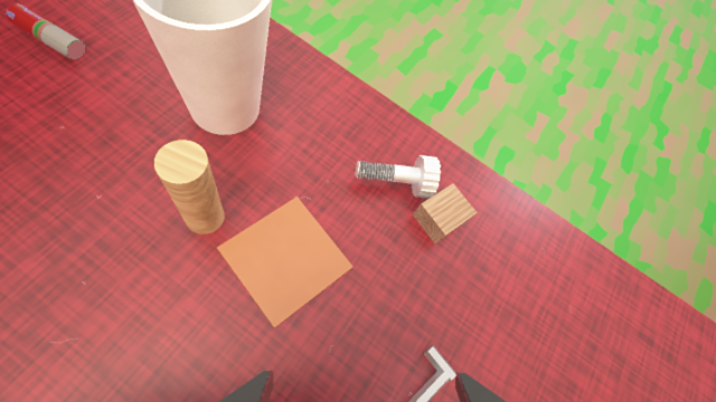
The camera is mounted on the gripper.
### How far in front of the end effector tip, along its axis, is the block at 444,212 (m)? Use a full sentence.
The forward distance from the fingertips along the gripper's pointing direction to the block at 444,212 is 0.131 m.

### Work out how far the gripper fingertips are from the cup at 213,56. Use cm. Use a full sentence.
From the end effector fingertips to the cup at 213,56 it is 16.4 cm.

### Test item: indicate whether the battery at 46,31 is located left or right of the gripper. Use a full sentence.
Relative to my fingers, the battery at 46,31 is on my left.

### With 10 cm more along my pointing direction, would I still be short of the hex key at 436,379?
no

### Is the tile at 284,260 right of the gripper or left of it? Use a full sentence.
Aligning the TCP with the tile at 284,260 requires a shift to the left.

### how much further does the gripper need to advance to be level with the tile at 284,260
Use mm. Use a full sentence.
In the gripper's forward direction, the gap from the tips to the tile at 284,260 measures 107 mm.

